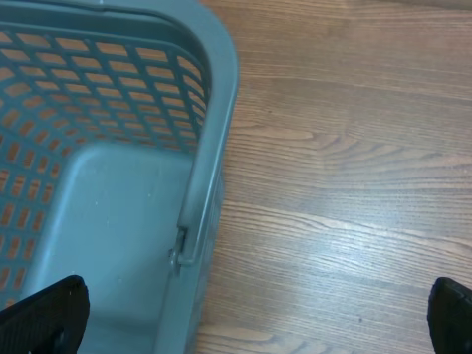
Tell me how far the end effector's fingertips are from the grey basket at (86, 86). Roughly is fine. Approximately 31 centimetres
